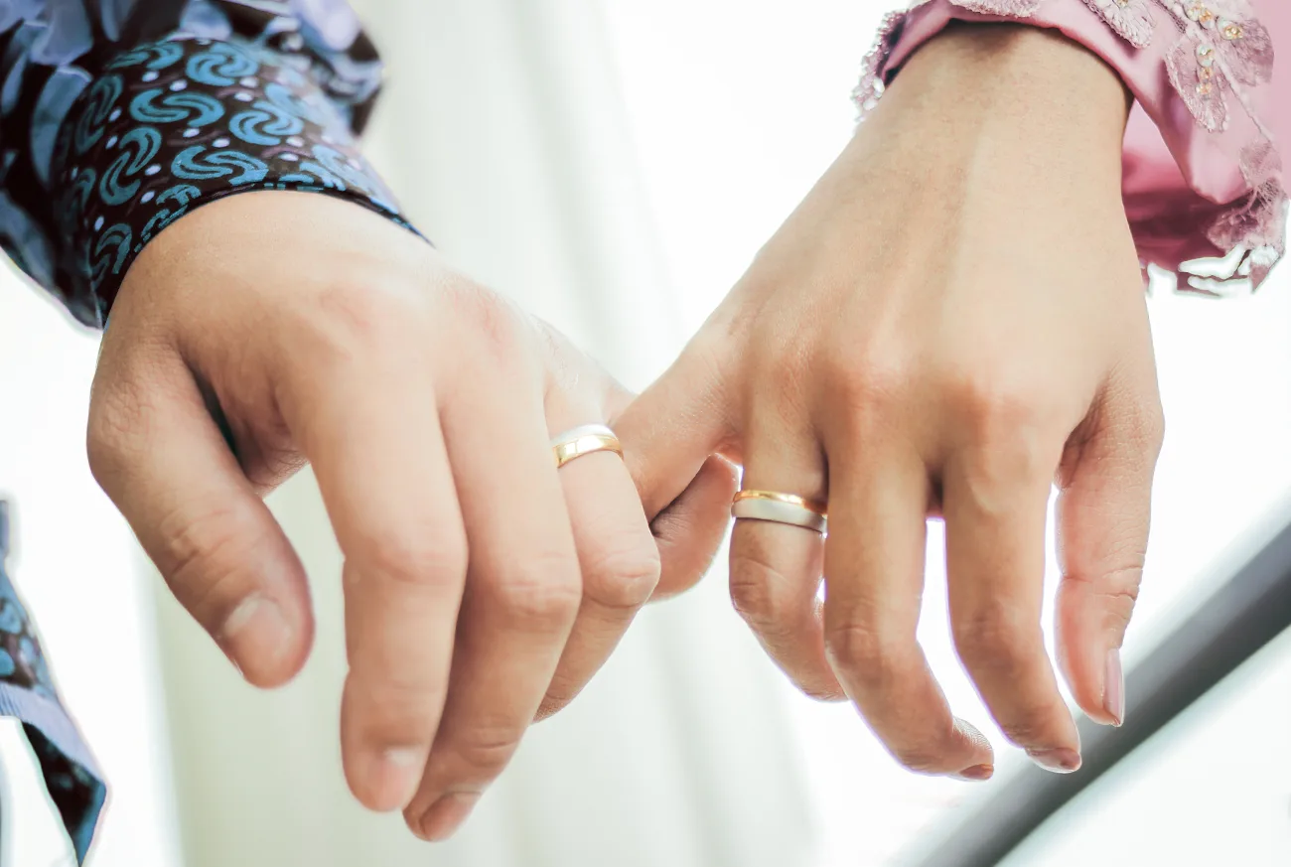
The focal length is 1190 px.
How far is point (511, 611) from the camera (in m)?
0.20
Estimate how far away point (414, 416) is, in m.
0.20
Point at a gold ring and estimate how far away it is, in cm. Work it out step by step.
Pixel: (780, 509)
Edge pixels: (731, 501), (827, 518)
Size in pixels = sqrt((827 - 731)^2 + (518 - 501)^2) = 97 px
Real size ≈ 1.9 cm
Depth = focal length * real size / size in pixels = 1190 * 1.9 / 97 = 23.3 cm
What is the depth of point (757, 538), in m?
0.23
